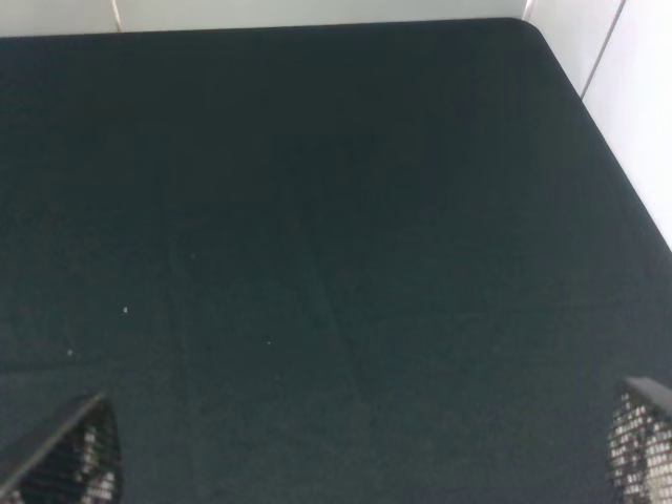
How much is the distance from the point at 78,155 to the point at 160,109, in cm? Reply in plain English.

Straight-line distance, the point at 78,155 to the point at 160,109: 8cm.

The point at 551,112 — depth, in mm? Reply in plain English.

The estimated depth of the point at 551,112 from the camera is 582mm.

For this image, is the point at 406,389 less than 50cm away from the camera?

yes

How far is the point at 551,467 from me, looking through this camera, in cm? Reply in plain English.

Along the camera's viewing axis, the point at 551,467 is 37cm out.

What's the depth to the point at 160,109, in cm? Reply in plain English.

The z-distance from the camera to the point at 160,109 is 55cm.

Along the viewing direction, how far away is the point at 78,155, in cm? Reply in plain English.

The point at 78,155 is at a depth of 51cm.

